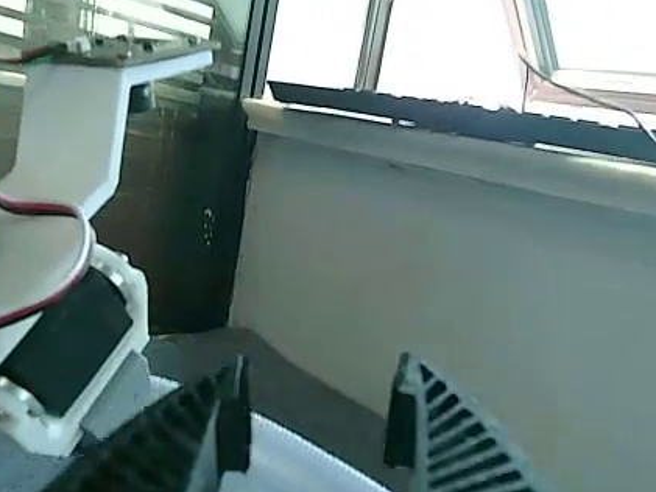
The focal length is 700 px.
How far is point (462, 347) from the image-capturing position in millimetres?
593

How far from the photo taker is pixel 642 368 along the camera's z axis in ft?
1.59

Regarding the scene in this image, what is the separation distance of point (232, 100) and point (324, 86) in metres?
0.17

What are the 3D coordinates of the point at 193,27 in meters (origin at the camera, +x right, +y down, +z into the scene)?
(-0.148, -0.242, 0.773)

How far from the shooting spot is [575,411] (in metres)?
0.52

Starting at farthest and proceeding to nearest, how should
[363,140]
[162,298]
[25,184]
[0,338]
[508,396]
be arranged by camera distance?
[162,298], [363,140], [508,396], [25,184], [0,338]

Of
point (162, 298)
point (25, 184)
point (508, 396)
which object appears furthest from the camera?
point (162, 298)

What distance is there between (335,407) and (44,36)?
45.4 centimetres

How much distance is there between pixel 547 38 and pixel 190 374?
1.591 feet

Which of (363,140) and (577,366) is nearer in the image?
(577,366)

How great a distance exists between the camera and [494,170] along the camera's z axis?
546mm

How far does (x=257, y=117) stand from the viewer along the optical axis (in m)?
0.77

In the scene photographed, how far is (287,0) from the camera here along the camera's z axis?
0.82 metres

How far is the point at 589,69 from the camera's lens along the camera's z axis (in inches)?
27.09

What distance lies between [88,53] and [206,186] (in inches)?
24.84

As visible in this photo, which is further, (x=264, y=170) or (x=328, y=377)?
(x=264, y=170)

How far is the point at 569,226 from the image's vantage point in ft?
1.72

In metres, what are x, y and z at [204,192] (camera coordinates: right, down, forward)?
(-0.143, -0.062, 0.808)

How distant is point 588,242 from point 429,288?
0.15 m

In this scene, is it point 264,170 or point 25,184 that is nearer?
point 25,184

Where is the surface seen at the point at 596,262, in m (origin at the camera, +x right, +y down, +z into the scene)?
(0.191, 0.012, 0.509)

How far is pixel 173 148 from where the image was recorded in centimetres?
78.2

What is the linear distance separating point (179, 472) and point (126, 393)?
0.11 m
